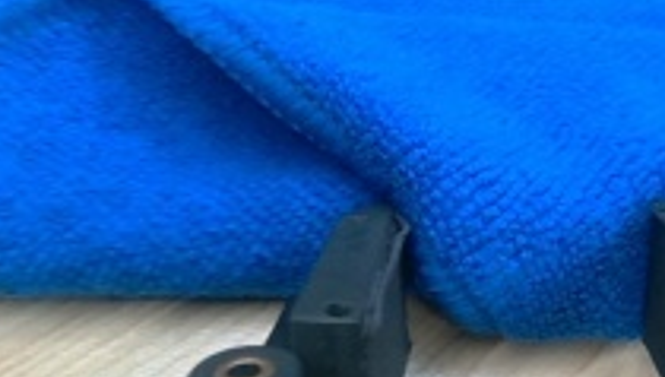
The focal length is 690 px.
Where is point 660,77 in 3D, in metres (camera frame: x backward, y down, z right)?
(-0.107, -0.019, 0.054)

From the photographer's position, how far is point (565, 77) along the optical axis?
0.105 metres

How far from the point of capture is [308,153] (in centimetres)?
10.2

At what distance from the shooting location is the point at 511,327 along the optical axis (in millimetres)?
96

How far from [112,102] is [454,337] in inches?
2.44

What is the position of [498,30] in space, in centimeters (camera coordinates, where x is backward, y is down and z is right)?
(-11.5, -2.7, 2.8)

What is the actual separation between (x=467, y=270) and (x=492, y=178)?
1.3 centimetres

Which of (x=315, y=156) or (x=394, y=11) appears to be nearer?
(x=315, y=156)

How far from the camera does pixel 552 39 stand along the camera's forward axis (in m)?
0.113

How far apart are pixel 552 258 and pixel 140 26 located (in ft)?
0.253

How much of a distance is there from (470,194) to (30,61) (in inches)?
2.79

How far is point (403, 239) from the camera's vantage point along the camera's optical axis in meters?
0.089

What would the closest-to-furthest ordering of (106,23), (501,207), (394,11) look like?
(501,207) → (106,23) → (394,11)

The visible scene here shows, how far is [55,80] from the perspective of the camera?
112mm

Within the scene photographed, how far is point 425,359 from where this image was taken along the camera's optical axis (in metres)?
0.103

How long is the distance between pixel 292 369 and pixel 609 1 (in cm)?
12.4

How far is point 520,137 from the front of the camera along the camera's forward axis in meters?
0.095

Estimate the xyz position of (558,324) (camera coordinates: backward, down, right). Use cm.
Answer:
(-9.5, 2.0, 3.3)

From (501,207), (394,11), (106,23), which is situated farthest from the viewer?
(394,11)

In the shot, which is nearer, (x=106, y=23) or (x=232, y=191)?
(x=232, y=191)

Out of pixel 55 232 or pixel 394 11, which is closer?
pixel 55 232

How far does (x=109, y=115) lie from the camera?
109 mm

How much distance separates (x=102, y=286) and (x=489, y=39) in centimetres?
7.0
